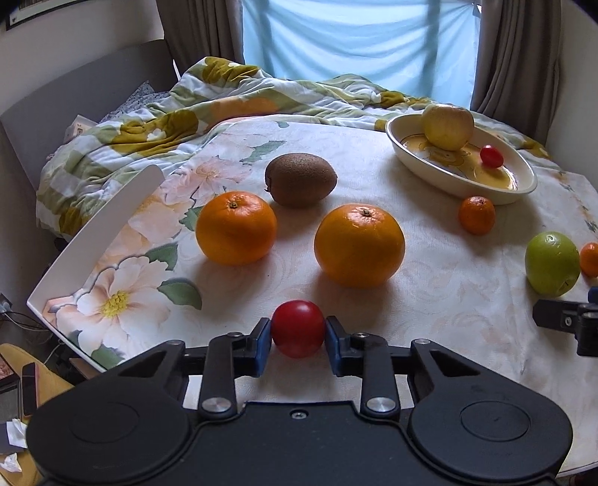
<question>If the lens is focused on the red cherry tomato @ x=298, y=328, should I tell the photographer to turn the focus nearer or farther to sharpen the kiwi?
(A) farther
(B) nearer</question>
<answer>(A)</answer>
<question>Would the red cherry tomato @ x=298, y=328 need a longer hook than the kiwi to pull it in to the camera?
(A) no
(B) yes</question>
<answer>(A)</answer>
